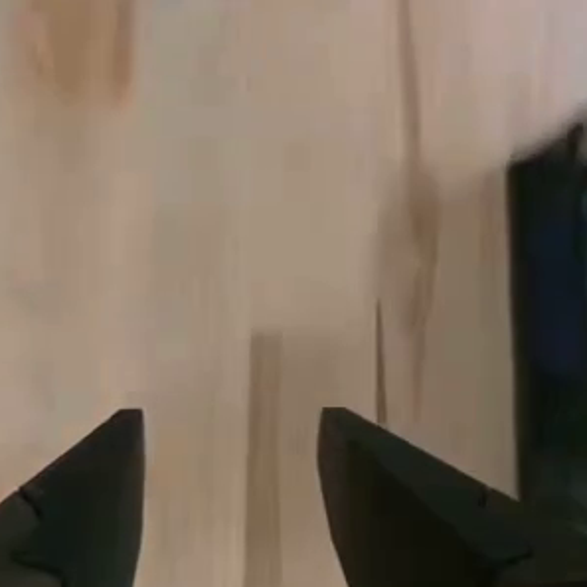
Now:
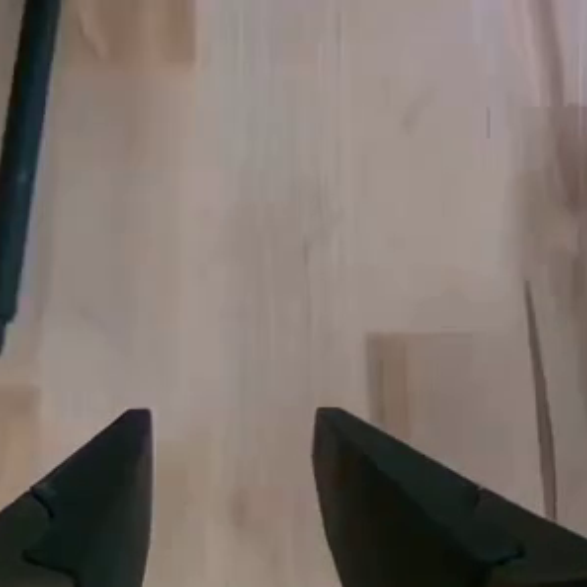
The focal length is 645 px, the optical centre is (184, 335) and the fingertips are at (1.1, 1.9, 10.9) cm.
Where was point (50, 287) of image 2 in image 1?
out of view
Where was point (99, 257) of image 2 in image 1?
[36, 244]
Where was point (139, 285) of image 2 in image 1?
[68, 271]
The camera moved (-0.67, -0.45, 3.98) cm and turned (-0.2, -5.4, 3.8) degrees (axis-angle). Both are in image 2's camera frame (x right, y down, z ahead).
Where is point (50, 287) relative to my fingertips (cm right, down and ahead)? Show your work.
Same point in image 1: out of view, so can't triangulate
Estimated depth ≈ 17.6 cm
Right of the camera = (x − centre x) × depth / focal length = (50 − 184) × 17.6 / 645 = -3.7 cm
Down from the camera = (y − centre y) × depth / focal length = (287 − 335) × 17.6 / 645 = -1.3 cm
From the fingertips = (right, down, depth) − fingertips = (-3.7, -1.3, 17.6) − (1.1, 1.9, 10.9) = (-4.8, -3.2, 6.7) cm
Is that point where the fingertips would close? no
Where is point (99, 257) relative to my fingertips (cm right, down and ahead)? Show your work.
Same point in image 1: (36, 244)
Lens distortion: small
With the camera's turn undone = (36, 244) rotated by (0.2, 5.4, -3.8) degrees = (93, 251)
Parallax in x = 93 − 99 = -6 px, too small to triangulate
Estimated depth ≈ 17.6 cm
Right of the camera = (x − centre x) × depth / focal length = (99 − 184) × 17.6 / 645 = -2.3 cm
Down from the camera = (y − centre y) × depth / focal length = (257 − 335) × 17.6 / 645 = -2.1 cm
From the fingertips = (right, down, depth) − fingertips = (-2.3, -2.1, 17.6) − (1.1, 1.9, 10.9) = (-3.4, -4.0, 6.7) cm
Is that point where the fingertips would close? no
